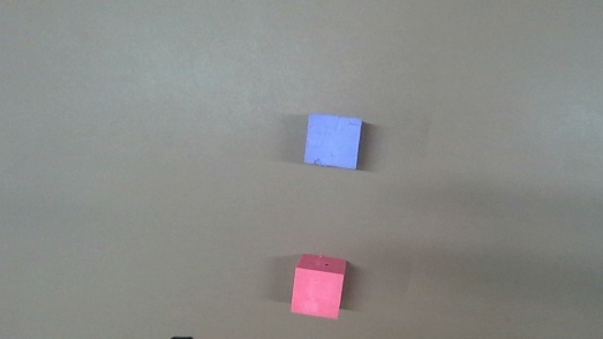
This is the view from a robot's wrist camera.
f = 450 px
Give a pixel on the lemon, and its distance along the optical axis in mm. This image doesn't seem to have a lemon in it.
Where in the image can you see the purple-blue cube? (334, 140)
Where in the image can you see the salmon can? I can't spot any salmon can.
